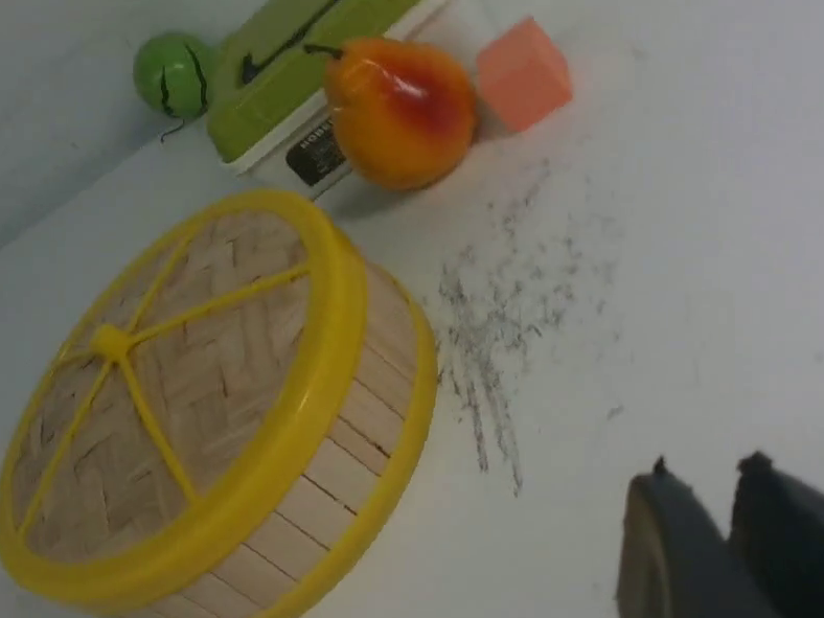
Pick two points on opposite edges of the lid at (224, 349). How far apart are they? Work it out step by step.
Physical size ≈ 21.3 cm
Opposite edges: (42, 593), (324, 218)
Size in pixels = √((324 - 42)² + (593 - 218)²) = 469 px
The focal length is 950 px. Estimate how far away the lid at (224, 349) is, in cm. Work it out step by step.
Depth = focal length · physical size / size in pixels = 950 · 21.3 / 469 = 43.1 cm
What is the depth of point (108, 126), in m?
1.011
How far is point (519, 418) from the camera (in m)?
0.404
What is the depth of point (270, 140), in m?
0.599
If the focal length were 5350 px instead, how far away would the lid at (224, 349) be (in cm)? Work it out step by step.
Depth = focal length · physical size / size in pixels = 5350 · 21.3 / 469 = 243.0 cm
